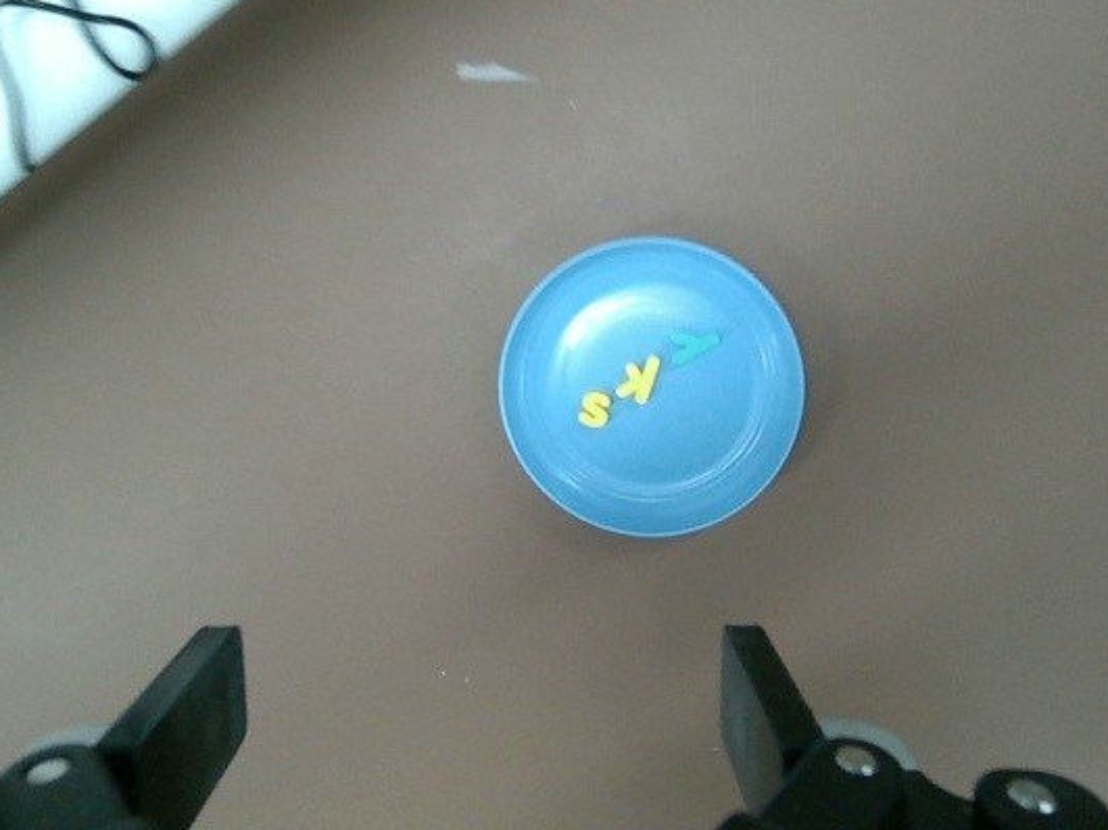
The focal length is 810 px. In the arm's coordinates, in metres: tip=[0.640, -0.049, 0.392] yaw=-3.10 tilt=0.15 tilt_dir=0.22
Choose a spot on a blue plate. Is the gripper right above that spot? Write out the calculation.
Blue plate: pixel (652, 361)
Going straight down, the gripper lands at: (608, 363)
Offset right in the picture ≈ 0.029 m
Offset up in the picture ≈ 0.002 m
Picture right, in the arm's axes = (cos(yaw), sin(yaw)) = (cos(-3.10), sin(-3.10)) = (-0.999, -0.042)
Picture up, in the arm's axes = (-sin(yaw), cos(yaw)) = (0.042, -0.999)
Move = offset right · picture right + offset up · picture up = 0.029 · (-0.999, -0.042) + 0.002 · (0.042, -0.999) = (-0.029, -0.003) m
New position = tip + move = (0.640, -0.049) + (-0.029, -0.003) = (0.611, -0.052) m
Distance to move = √((-0.029)² + (-0.003)²) = 0.029 m
Lined up (within 0.02 m)? 0.029 ≥ 0.02, so no
